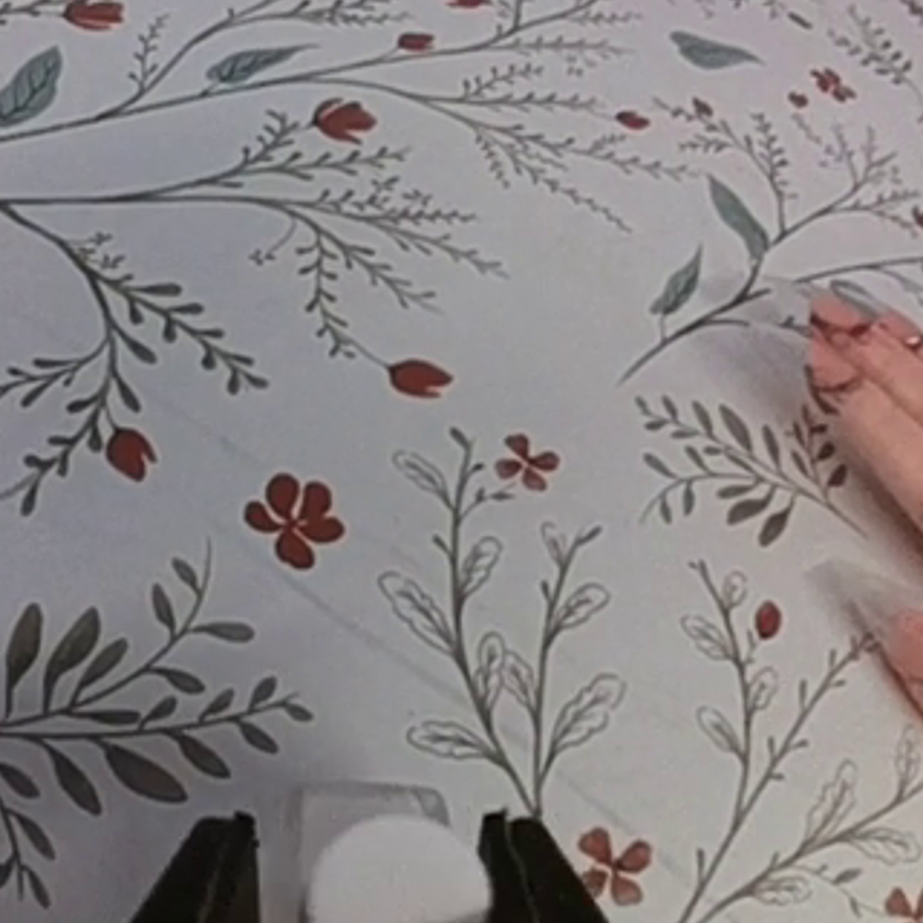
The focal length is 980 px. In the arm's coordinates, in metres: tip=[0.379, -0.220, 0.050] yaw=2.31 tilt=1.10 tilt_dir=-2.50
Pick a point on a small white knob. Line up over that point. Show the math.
Small white knob: at (390, 895)
Spot straight below the gripper: (312, 899)
Offset right in the image: about -0.002 m
Offset up in the image: about -0.005 m
Image right, in the arm's axes = (cos(yaw), sin(yaw)) = (cos(2.31), sin(2.31)) = (-0.674, 0.739)
Image up, in the arm's axes = (-sin(yaw), cos(yaw)) = (-0.739, -0.674)
Move = offset right * image right + offset up * image up = -0.002 * (-0.674, 0.739) + (-0.005) * (-0.739, -0.674) = (0.005, 0.002) m
Target = tip + move = (0.379, -0.220) + (0.005, 0.002) = (0.384, -0.218) m
Length of the move = sqrt(0.005^2 + 0.002^2) = 0.005 m
Already lined up (within 0.02 m)? 0.005 < 0.02, so yes
